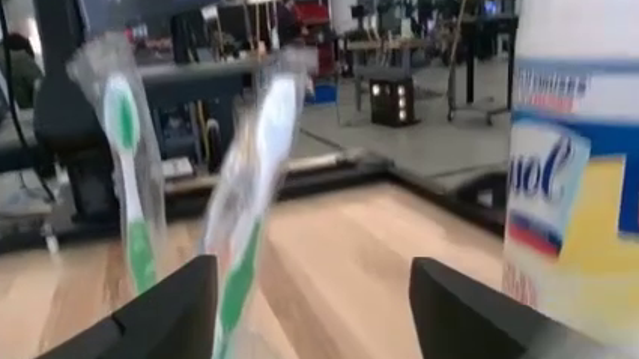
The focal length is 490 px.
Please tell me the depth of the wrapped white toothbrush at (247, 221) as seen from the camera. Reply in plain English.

190 mm.

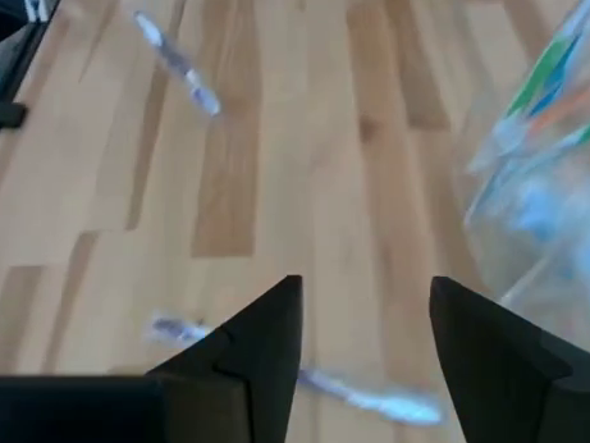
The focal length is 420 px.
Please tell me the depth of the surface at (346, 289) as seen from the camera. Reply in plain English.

288 mm.

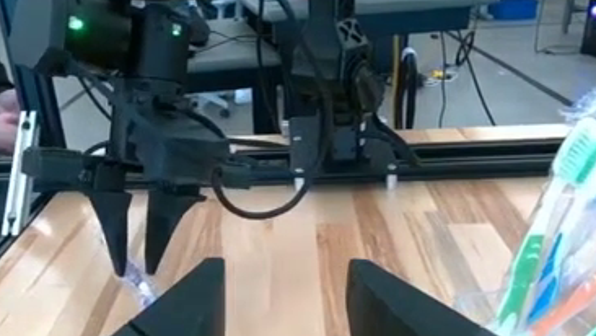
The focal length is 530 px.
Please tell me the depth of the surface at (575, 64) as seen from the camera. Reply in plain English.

4638 mm.

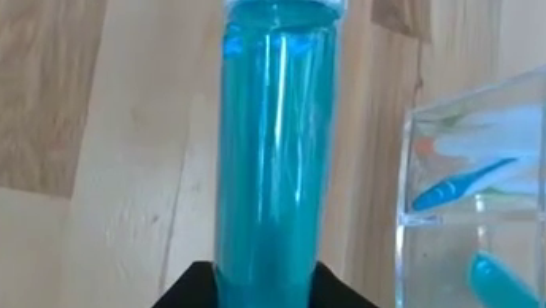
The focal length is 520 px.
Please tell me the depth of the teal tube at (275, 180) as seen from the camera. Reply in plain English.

89 mm.

